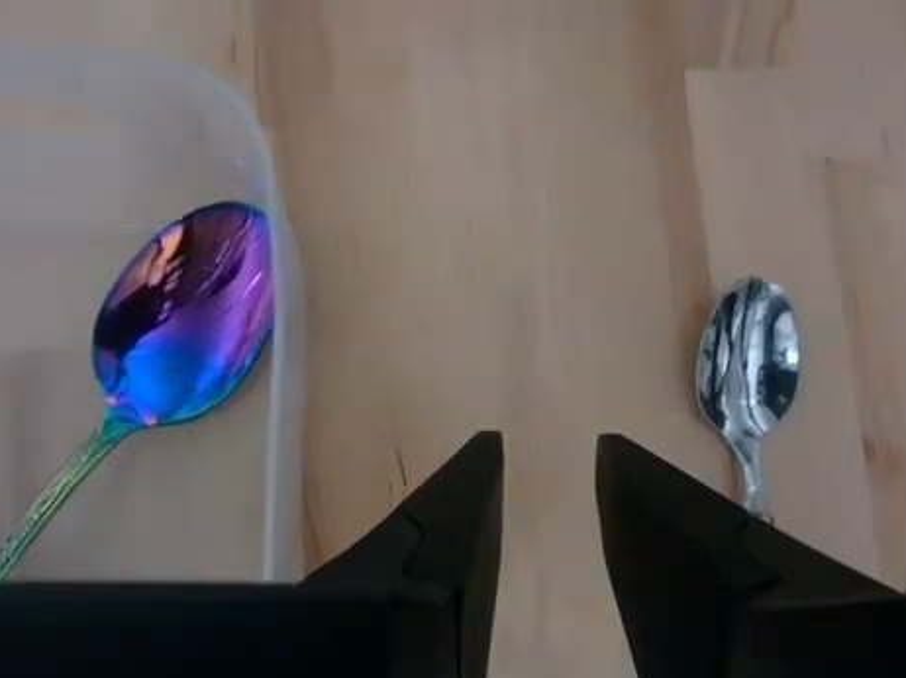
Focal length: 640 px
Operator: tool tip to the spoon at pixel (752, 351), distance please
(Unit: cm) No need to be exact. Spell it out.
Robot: Eleven centimetres
